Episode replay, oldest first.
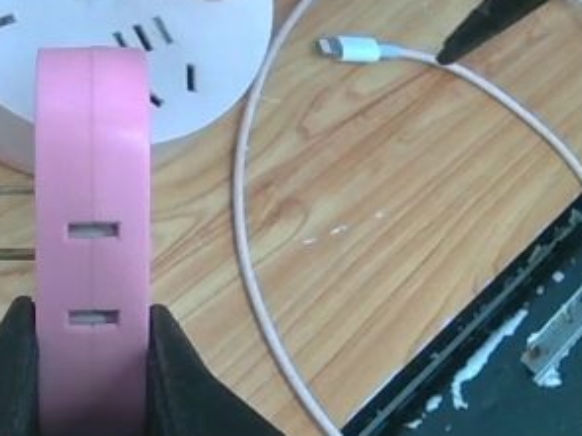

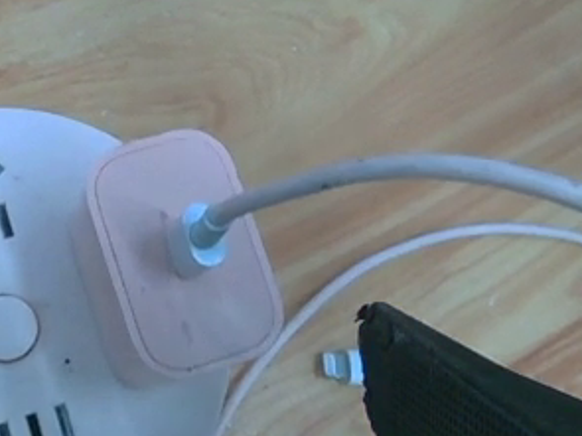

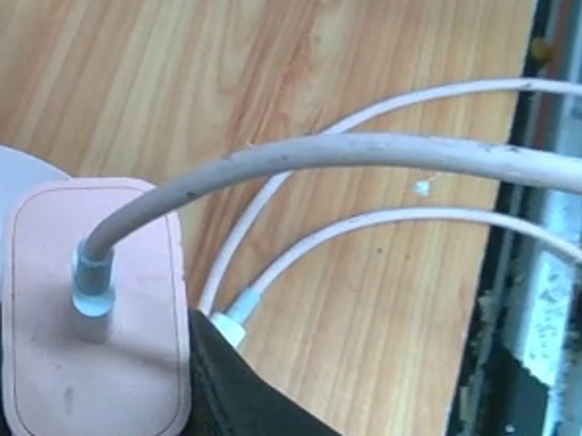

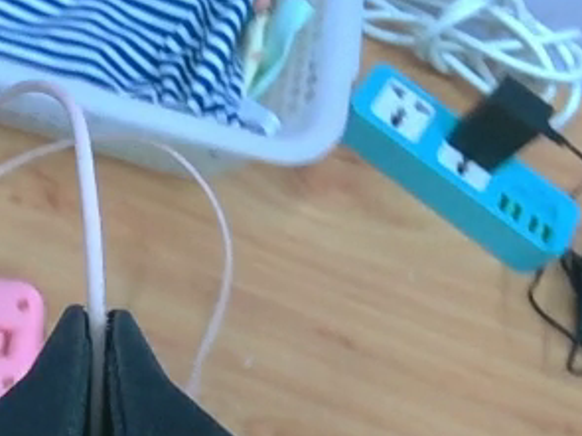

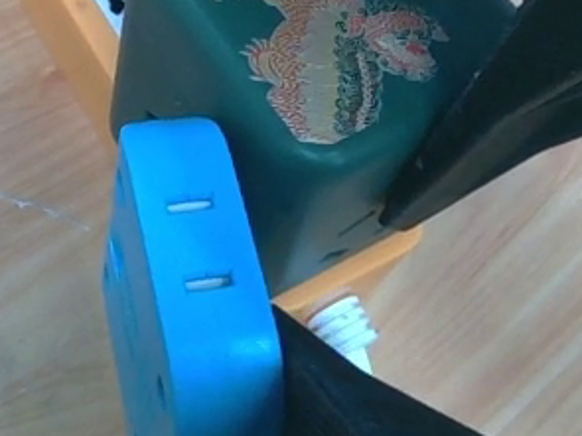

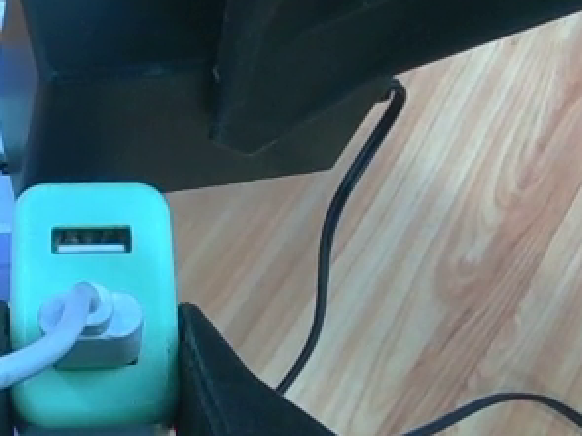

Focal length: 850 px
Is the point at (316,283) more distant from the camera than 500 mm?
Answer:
no
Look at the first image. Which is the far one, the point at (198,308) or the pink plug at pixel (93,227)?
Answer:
the point at (198,308)
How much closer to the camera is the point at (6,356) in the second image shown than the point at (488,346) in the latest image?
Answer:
74 mm
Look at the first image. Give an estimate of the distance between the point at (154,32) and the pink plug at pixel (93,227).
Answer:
107 mm
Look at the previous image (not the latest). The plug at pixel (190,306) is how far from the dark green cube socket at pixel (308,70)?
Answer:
44 mm
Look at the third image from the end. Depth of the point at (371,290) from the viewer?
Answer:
526 mm
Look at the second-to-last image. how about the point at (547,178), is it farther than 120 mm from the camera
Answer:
yes
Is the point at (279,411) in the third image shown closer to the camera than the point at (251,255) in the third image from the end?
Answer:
yes
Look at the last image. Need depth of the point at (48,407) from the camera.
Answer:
117 mm
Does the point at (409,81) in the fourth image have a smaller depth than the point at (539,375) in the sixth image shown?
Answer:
no
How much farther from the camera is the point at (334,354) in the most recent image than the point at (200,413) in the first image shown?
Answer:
131 mm
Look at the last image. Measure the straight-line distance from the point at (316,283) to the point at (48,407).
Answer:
124 mm
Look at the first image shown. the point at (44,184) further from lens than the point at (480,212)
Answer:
no
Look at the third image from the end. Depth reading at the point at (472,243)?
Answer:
571 mm
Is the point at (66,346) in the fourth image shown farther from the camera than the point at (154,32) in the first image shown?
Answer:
no
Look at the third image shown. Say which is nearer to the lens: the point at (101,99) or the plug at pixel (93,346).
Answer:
the plug at pixel (93,346)
